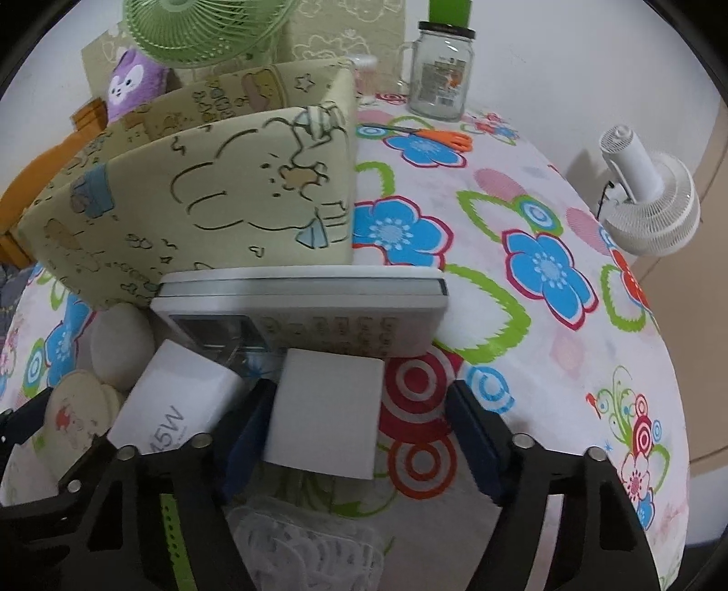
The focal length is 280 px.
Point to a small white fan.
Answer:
(650, 204)

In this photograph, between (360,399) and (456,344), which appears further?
(456,344)

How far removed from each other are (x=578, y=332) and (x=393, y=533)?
0.495ft

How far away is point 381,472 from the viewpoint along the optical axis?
10.2 cm

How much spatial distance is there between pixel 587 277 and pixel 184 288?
25.1 centimetres

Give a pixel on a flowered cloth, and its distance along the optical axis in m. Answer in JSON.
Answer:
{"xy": [546, 272], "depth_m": 0.159}

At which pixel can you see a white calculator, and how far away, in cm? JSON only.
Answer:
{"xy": [300, 313], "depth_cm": 9.6}

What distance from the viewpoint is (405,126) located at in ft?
0.901

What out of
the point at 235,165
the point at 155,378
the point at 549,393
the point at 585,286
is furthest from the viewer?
the point at 585,286

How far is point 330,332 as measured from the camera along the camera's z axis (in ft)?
0.353

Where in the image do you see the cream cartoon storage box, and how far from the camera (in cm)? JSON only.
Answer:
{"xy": [204, 200], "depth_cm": 7.6}

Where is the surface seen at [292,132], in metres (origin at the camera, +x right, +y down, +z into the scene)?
(-0.019, -0.048, 0.063)

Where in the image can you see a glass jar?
(439, 73)

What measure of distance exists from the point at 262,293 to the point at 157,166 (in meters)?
0.060

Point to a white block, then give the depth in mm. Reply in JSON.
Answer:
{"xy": [326, 414], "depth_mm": 93}

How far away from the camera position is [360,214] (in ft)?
0.596

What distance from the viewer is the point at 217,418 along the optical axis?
0.088 metres

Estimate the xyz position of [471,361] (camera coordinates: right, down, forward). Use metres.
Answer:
(0.053, 0.024, 0.127)

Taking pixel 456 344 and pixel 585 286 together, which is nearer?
pixel 456 344

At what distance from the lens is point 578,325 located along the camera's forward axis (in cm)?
13.8

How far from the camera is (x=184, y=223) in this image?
0.273 feet

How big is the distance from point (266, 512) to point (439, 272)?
122mm

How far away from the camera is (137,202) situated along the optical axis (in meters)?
0.071
